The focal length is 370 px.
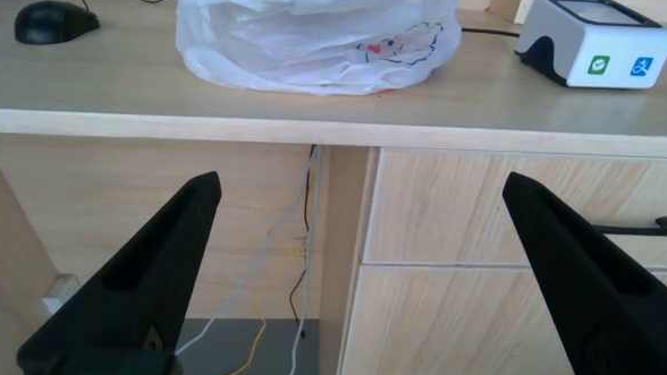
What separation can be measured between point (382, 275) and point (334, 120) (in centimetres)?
18.2

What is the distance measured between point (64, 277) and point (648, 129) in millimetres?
1267

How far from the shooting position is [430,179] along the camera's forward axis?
11.38 inches

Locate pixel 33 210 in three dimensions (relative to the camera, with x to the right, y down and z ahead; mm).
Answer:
(-733, 56, 904)

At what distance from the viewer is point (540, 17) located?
1.350ft

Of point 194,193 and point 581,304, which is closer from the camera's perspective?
point 581,304

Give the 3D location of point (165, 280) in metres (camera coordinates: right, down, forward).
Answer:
(-0.040, 0.022, 0.088)

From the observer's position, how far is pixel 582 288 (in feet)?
0.290

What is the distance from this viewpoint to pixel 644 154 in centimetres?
28.0

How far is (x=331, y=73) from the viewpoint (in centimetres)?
27.6

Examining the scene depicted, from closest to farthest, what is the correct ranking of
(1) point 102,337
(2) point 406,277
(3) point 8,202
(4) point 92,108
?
(1) point 102,337 → (4) point 92,108 → (2) point 406,277 → (3) point 8,202

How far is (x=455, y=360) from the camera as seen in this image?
485 mm

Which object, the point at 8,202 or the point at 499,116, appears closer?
the point at 499,116

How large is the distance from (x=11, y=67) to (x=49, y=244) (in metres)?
0.835

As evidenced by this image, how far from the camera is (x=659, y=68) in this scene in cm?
34.7

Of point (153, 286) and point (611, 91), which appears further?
point (611, 91)

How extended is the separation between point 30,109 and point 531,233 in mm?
327

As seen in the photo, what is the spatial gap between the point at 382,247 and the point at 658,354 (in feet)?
0.905

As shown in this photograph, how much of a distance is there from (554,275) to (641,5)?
74.7cm

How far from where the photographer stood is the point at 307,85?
0.935 feet

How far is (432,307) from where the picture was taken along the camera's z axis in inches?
16.05

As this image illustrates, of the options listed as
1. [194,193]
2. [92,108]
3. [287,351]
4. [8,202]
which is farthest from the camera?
[287,351]

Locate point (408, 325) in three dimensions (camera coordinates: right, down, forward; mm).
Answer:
(88, 163, 430)
